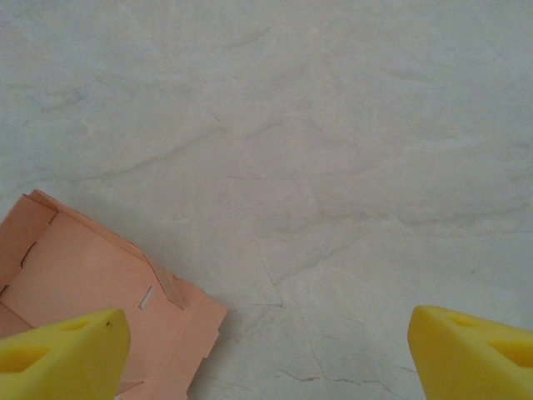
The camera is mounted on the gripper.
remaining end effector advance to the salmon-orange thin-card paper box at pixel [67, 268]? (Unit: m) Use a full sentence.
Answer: In the pointing direction, the distance still to close between the jaws and the salmon-orange thin-card paper box at pixel [67, 268] is 0.179 meters.
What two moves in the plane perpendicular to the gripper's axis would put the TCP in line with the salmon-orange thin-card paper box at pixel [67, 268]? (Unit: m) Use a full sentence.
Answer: In the tool frame, pointing the fingers straight at the salmon-orange thin-card paper box at pixel [67, 268] calls for a shift of 0.187 meters to the left and 0.121 meters down.
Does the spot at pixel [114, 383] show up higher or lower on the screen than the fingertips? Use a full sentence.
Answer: The spot at pixel [114, 383] is lower in the frame.
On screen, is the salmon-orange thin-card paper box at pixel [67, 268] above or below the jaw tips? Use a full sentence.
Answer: In the frame, the salmon-orange thin-card paper box at pixel [67, 268] is above the jaw tips.
